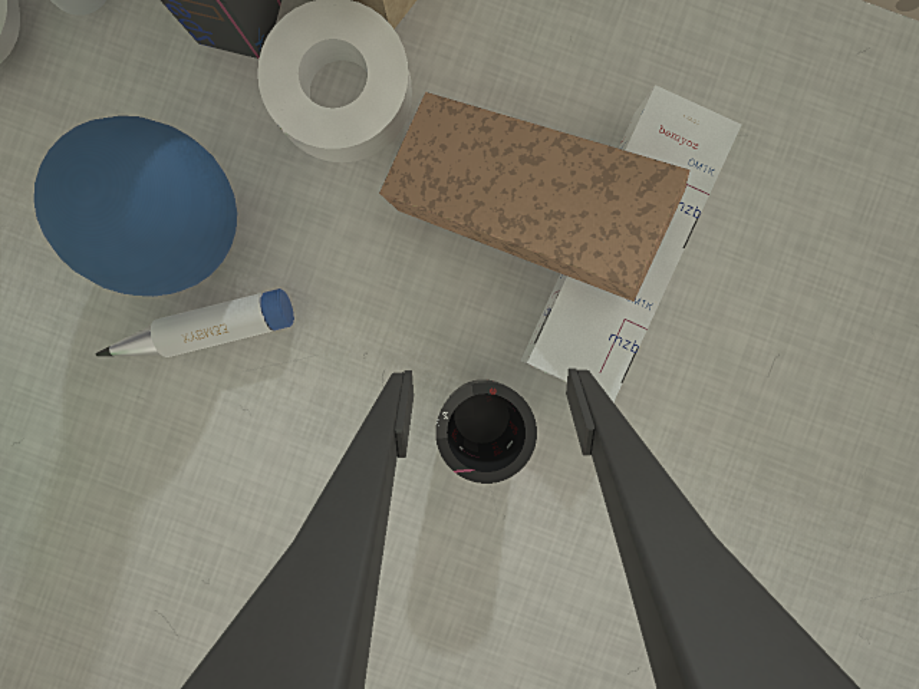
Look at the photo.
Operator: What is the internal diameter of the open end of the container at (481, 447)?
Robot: 3.1 cm
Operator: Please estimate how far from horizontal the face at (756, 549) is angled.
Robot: 0°
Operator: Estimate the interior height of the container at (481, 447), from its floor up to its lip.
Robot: 5.1 cm
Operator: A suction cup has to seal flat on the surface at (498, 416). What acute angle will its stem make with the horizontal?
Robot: 90°
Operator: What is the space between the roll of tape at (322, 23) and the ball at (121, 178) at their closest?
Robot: 3.3 cm
